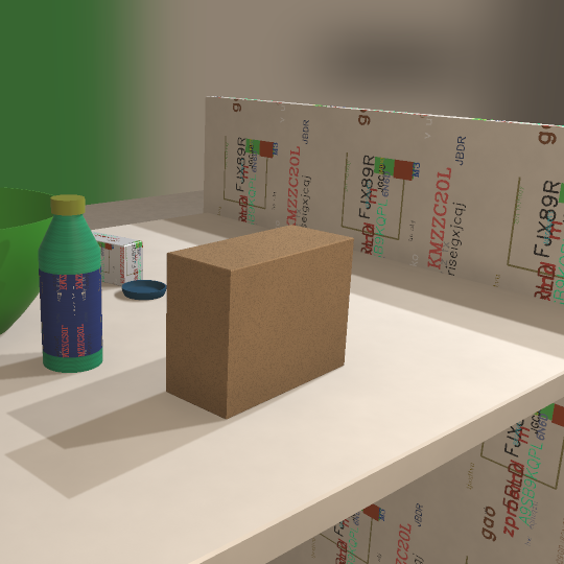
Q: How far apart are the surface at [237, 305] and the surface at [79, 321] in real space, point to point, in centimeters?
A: 16.7
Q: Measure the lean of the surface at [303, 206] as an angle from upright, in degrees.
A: 0
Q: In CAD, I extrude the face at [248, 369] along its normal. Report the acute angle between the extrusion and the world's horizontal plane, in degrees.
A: 0
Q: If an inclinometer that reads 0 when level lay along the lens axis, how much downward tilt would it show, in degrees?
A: 17
